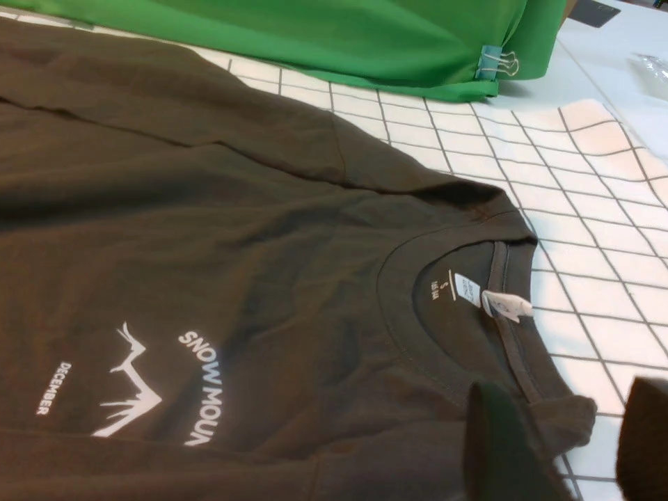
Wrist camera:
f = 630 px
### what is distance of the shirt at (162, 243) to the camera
About 36.6 cm.

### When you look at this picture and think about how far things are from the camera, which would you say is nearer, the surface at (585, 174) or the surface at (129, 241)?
The surface at (129, 241).

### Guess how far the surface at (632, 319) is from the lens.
About 39.5 cm.

